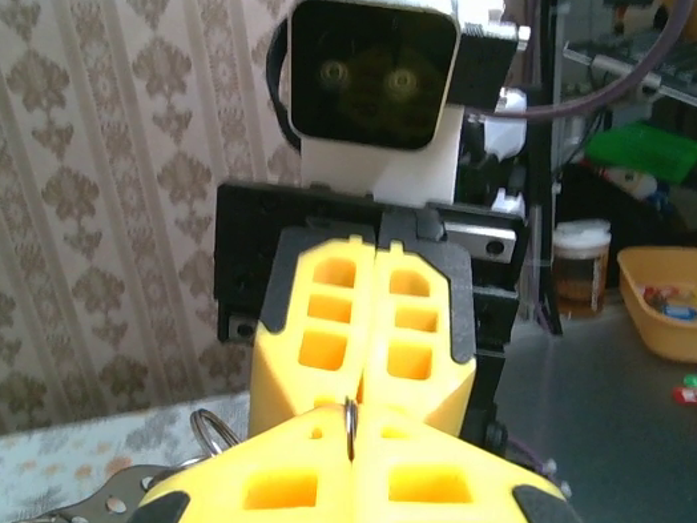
1. What's the length of the vector from the surface at (613, 282) to the surface at (492, 357), in centimeters? Format: JSON
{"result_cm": 77}
2. Quick check: how far is the surface at (281, 355) from the surface at (40, 190), in centimeters? Format: JSON
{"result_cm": 64}
3. How long would a straight line from the surface at (41, 442) to the surface at (169, 4) be, in centimeters? Format: JSON
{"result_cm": 56}
